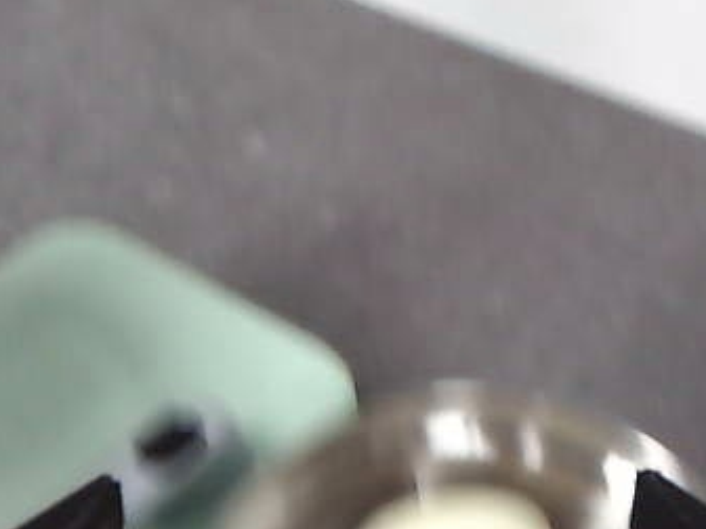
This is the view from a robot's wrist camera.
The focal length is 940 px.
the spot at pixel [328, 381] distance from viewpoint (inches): 13.9
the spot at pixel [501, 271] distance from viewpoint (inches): 20.7
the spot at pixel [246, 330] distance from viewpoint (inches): 14.5
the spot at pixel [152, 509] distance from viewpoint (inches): 10.7
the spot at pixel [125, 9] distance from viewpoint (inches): 27.7
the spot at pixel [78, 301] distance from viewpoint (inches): 14.8
